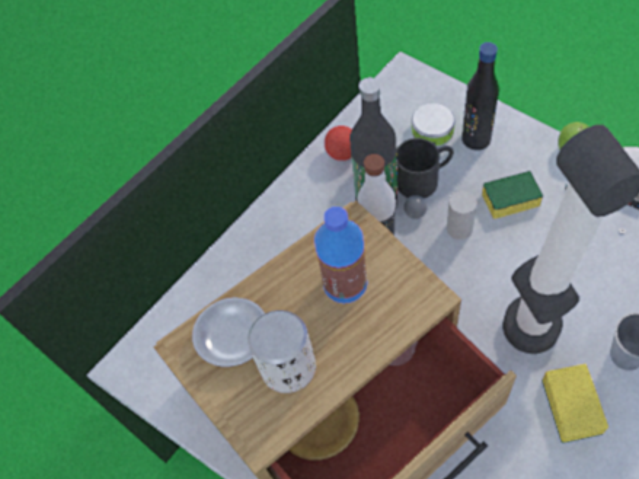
the sponge at (574,404) camera range (millimeters): 1043
distance camera to the spot at (387,291) (millimeters): 1048
more distant: the can at (433,124) or the spot at (516,272): can at (433,124)
range to the spot at (307,469) (millimeters): 1059
sensor-to-bottle at (373,139) distance (millimeters): 1129
lens-to-spot at (34,374) distance (millimeters): 2067
real distance the bottle at (373,139) to the sponge at (574,404) (millimeters): 515
the spot at (227,332) camera distance (millimeters): 1036
